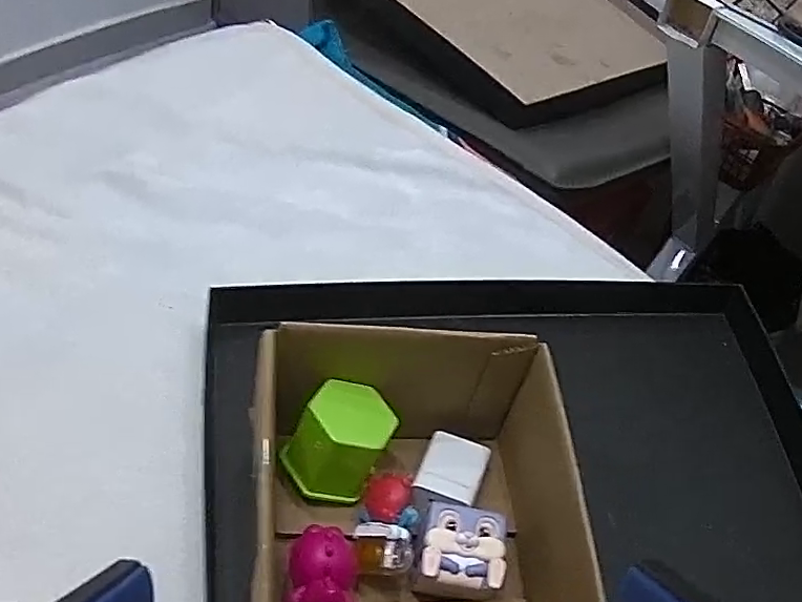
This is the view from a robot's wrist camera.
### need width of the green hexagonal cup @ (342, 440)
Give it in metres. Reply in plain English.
The span of the green hexagonal cup @ (342, 440) from edge to edge is 0.049 m.

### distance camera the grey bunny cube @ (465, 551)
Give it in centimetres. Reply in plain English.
Seen from the camera, the grey bunny cube @ (465, 551) lies at a depth of 41.5 cm.

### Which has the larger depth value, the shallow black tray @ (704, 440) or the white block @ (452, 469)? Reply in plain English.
For the shallow black tray @ (704, 440) versus the white block @ (452, 469), the deeper object is the shallow black tray.

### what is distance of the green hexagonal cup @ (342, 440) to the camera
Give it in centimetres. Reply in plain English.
The camera is separated from the green hexagonal cup @ (342, 440) by 42.4 cm.

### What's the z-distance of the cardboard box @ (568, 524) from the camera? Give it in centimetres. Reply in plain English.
The cardboard box @ (568, 524) is at a depth of 39.2 cm.

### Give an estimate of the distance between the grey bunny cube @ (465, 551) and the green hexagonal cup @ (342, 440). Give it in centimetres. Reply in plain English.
A straight line from the grey bunny cube @ (465, 551) to the green hexagonal cup @ (342, 440) would be 9.0 cm long.

